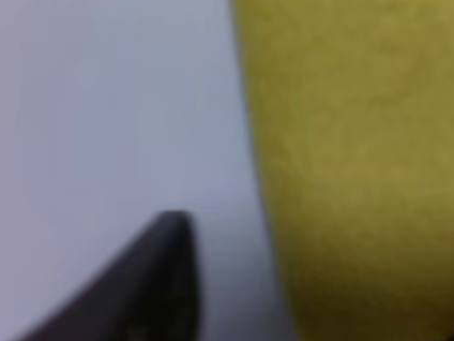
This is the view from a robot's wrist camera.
**Distance between end-effector fingertips and the towel at x=440, y=73 in m? A rough figure will do. Format: JSON**
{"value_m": 0.04}

